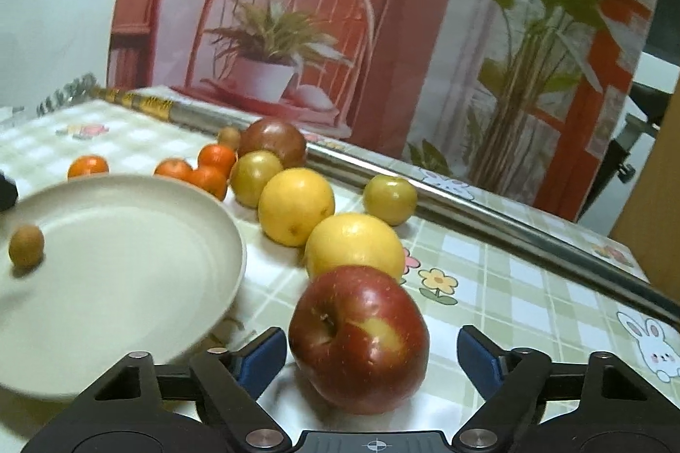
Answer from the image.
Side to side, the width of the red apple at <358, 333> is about 5 centimeters.
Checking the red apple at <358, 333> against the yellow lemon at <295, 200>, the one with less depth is the red apple.
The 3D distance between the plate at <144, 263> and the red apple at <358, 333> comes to 16 centimeters.
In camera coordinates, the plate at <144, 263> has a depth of 19 centimeters.
